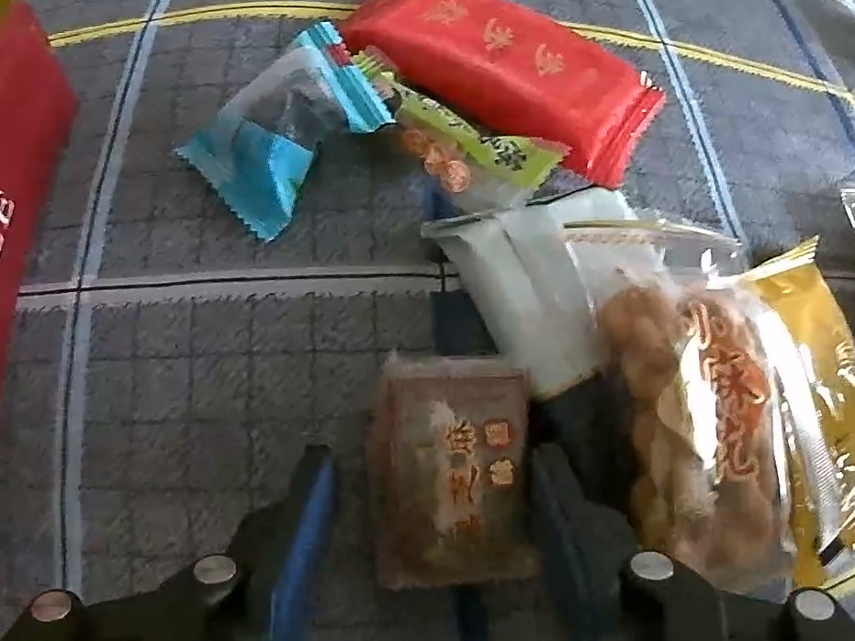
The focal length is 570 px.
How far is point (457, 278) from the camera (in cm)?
15.4
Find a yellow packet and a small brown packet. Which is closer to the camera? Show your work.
Yellow packet: at (791, 283), depth ≈ 15.5 cm
Small brown packet: at (448, 432), depth ≈ 11.6 cm
Compare the depths: 11.6 < 15.5
Closer: small brown packet
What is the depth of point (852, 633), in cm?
5.5
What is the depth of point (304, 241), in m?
0.15
